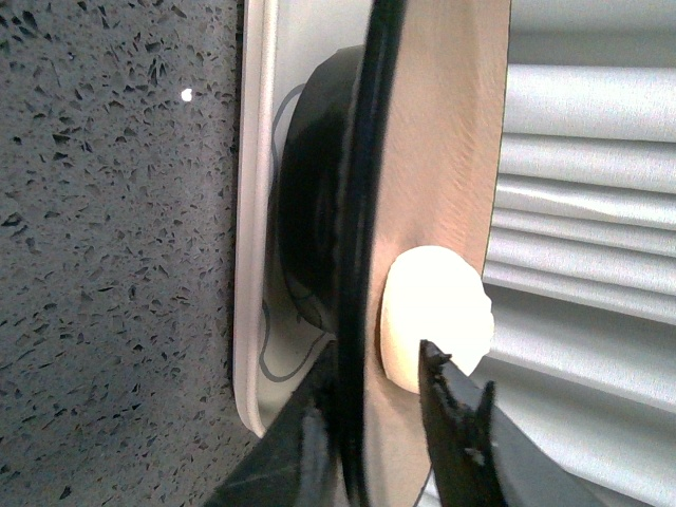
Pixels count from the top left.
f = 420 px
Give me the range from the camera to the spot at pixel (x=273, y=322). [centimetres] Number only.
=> 14.2
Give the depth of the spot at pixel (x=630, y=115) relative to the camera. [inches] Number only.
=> 12.9
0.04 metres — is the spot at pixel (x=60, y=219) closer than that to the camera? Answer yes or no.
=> No.
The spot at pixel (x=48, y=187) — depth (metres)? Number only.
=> 0.074
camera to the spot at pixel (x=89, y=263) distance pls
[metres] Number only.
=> 0.084
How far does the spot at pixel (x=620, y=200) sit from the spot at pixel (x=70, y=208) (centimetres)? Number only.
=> 39.6
